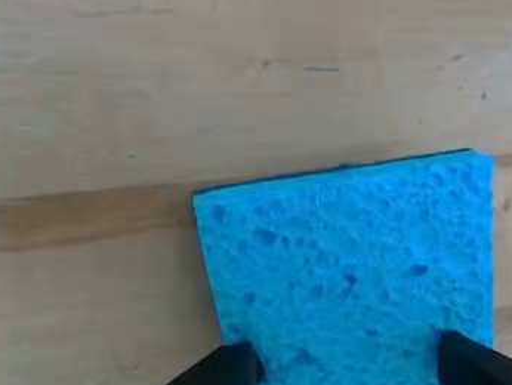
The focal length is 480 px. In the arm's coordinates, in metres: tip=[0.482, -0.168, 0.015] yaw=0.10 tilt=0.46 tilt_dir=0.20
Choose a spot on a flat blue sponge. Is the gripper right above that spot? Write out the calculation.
Flat blue sponge: pixel (351, 276)
Where the gripper would land: (339, 349)
Gap right in the picture ≈ 0.000 m
Gap up in the picture ≈ 0.018 m
Picture right, in the arm's axes = (cos(yaw), sin(yaw)) = (cos(0.10), sin(0.10)) = (0.995, 0.100)
Picture up, in the arm's axes = (-sin(yaw), cos(yaw)) = (-0.100, 0.995)
Move = gap right * picture right + gap up * picture up = 0.000 * (0.995, 0.100) + 0.018 * (-0.100, 0.995) = (-0.002, 0.018) m
Goal = tip + move = (0.482, -0.168) + (-0.002, 0.018) = (0.480, -0.150) m
Length of the move = sqrt((-0.002)^2 + 0.018^2) = 0.018 m
Lined up (within 0.02 m)? 0.018 < 0.02, so yes
